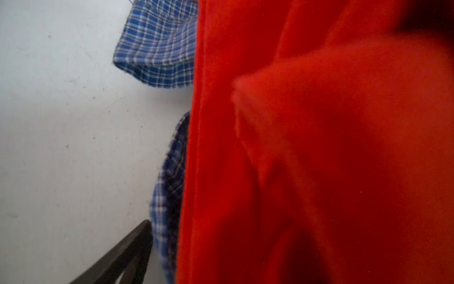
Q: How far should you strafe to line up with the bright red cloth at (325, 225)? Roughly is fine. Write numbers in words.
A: three centimetres right
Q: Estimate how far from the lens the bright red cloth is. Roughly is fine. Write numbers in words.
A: four centimetres
